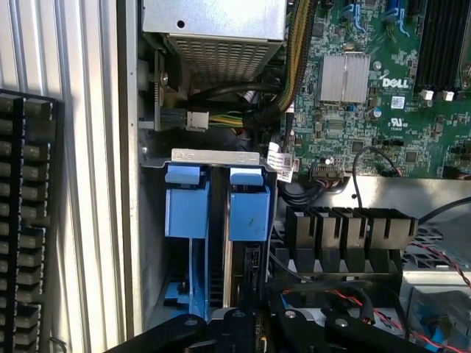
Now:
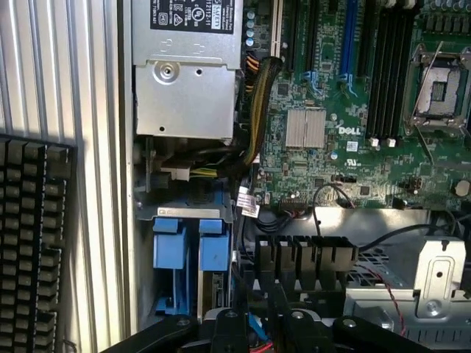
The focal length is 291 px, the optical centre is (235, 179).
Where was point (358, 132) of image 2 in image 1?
[405, 85]
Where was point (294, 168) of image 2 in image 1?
[329, 128]
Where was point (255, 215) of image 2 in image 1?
[288, 180]
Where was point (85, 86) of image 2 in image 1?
[74, 27]
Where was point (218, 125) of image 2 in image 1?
[263, 21]
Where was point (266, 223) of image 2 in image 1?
[295, 194]
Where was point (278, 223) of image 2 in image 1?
[309, 194]
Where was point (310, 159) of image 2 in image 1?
[347, 118]
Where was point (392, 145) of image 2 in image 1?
[449, 98]
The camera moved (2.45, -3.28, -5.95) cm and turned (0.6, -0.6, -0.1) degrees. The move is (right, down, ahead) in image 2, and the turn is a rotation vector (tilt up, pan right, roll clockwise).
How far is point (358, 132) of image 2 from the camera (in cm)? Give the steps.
Match in image 1: (405, 85)
Lens distortion: small
Corrected for the turn = (405, 85) rotated by (-0.6, 0.6, 0.1) degrees = (409, 88)
Parallax in x = 409 - 358 = 51 px
Pixels from centre = 409 - 235 = 174 px
Depth = (focal length * move right - pixels from centre * move ahead) / parallax = (291 * 2.45 - 174 * (-5.95)) / 51 = (712.95 - (-1035.3)) / 51 = 1748.25 / 51 = 34.3 cm
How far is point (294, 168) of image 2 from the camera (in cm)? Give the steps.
Match in image 1: (329, 128)
Lens distortion: small
Corrected for the turn = (329, 128) rotated by (-0.6, 0.6, 0.1) degrees = (332, 131)
Parallax in x = 332 - 294 = 38 px
Pixels from centre = 332 - 235 = 97 px
Depth = (focal length * move right - pixels from centre * move ahead) / parallax = (291 * 2.45 - 97 * (-5.95)) / 38 = (712.95 - (-577.15)) / 38 = 1290.1 / 38 = 33.9 cm
